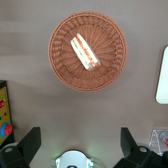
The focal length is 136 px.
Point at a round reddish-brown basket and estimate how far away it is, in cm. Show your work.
Location: (59, 74)
Edge pixels: (87, 11), (87, 91)
Size in pixels = 91 − 11 = 80 px
Real size ≈ 28.8 cm
Depth = focal length × real size / size in pixels = 136 × 28.8 / 80 = 49.0 cm
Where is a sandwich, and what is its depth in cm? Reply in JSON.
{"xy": [85, 52], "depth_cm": 45.4}
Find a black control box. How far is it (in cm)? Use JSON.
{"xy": [0, 115], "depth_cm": 55.4}
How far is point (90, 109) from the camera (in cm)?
63.7
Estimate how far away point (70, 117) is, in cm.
64.8
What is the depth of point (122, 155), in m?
0.732
